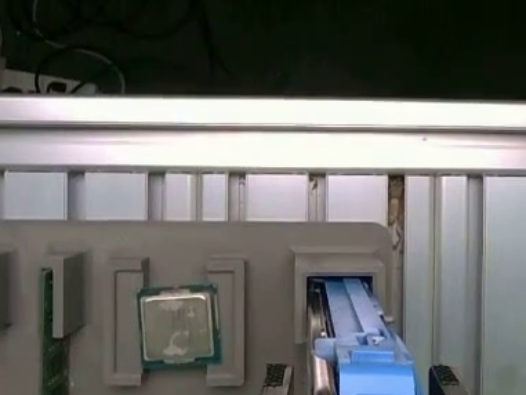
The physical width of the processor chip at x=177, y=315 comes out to 0.03 m.
